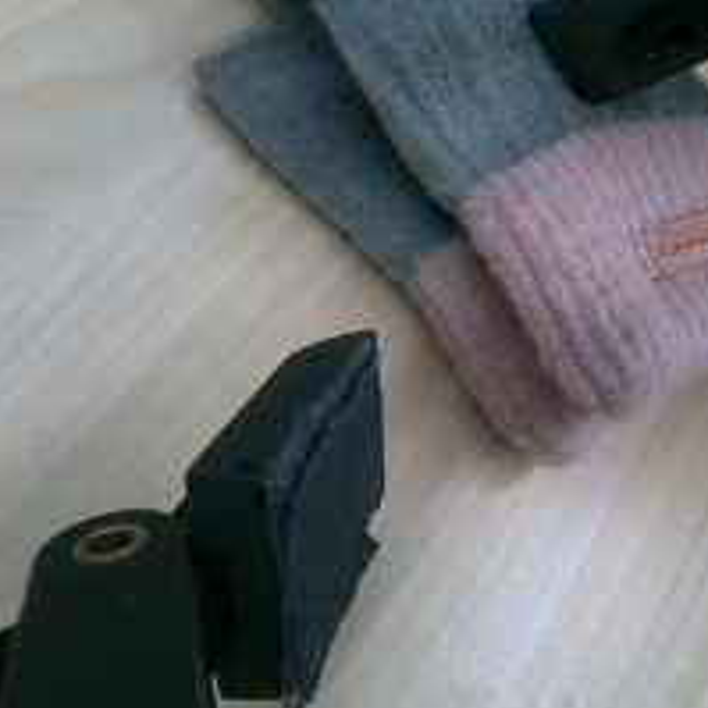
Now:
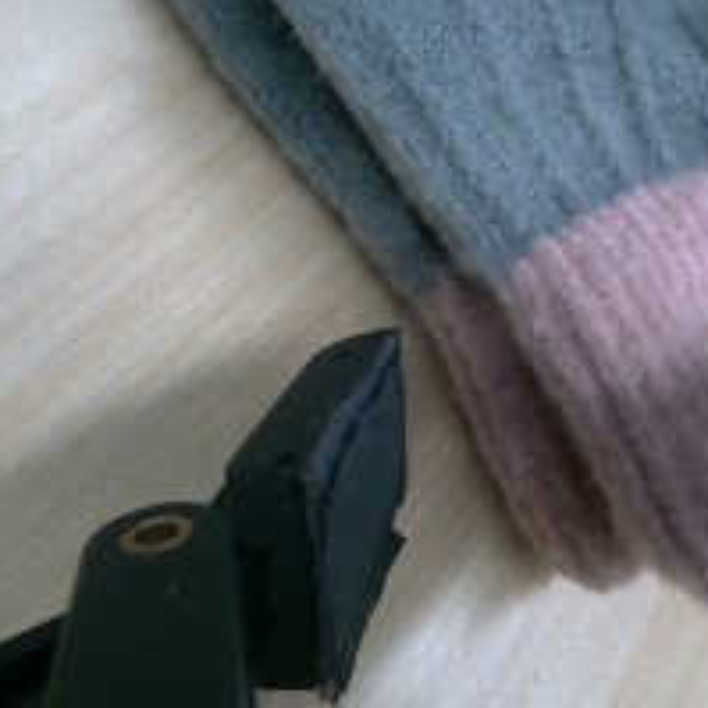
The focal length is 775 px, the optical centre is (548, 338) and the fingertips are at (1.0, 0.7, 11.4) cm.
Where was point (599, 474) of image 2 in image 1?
[541, 345]
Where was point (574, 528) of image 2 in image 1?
[529, 418]
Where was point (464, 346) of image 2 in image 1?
[442, 307]
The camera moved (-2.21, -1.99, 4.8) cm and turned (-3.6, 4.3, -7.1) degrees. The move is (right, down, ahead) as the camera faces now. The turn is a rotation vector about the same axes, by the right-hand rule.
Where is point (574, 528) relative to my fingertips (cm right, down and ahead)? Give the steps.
Same point in image 1: (529, 418)
Lens distortion: small
Corrected for the turn = (529, 418) rotated by (3.6, -4.3, 7.1) degrees = (464, 363)
Shift in y = 363 − 528 = -165 px
Pixels from centre = 363 − 338 = 25 px
Depth = (focal length × move down − pixels from centre × move ahead) ÷ shift = (775 × (-1.99) − 25 × 4.8) ÷ (-165) = (-1542.25 − 120) ÷ (-165) = -1662.25 ÷ (-165) = 10.1 cm
Right of the camera = (x − centre x) × depth ÷ focal length = (574 − 548) × 10.1 ÷ 775 = 0.3 cm
Down from the camera = (y − centre y) × depth ÷ focal length = (528 − 338) × 10.1 ÷ 775 = 2.5 cm
Offset = (right, down, depth) − fingertips = (0.3, 2.5, 10.1) − (1.0, 0.7, 11.4) = (-0.7, 1.8, -1.3) cm
Would the fingertips close on that exact spot? maybe
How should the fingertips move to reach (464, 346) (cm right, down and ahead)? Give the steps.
Same point in image 1: (442, 307)
Lens distortion: small
Corrected for the turn = (442, 307) rotated by (3.6, -4.3, 7.1) degrees = (389, 241)
Shift in y = 241 − 346 = -105 px
Pixels from centre = 241 − 338 = -97 px
Depth = (focal length × move down − pixels from centre × move ahead) ÷ shift = (775 × (-1.99) − (-97) × 4.8) ÷ (-105) = (-1542.25 − (-465.6)) ÷ (-105) = -1076.65 ÷ (-105) = 10.3 cm
Right of the camera = (x − centre x) × depth ÷ focal length = (464 − 548) × 10.3 ÷ 775 = -1.1 cm
Down from the camera = (y − centre y) × depth ÷ focal length = (346 − 338) × 10.3 ÷ 775 = 0.1 cm
Offset = (right, down, depth) − fingertips = (-1.1, 0.1, 10.3) − (1.0, 0.7, 11.4) = (-2.1, -0.6, -1.1) cm
Would the fingertips close on that exact spot? maybe
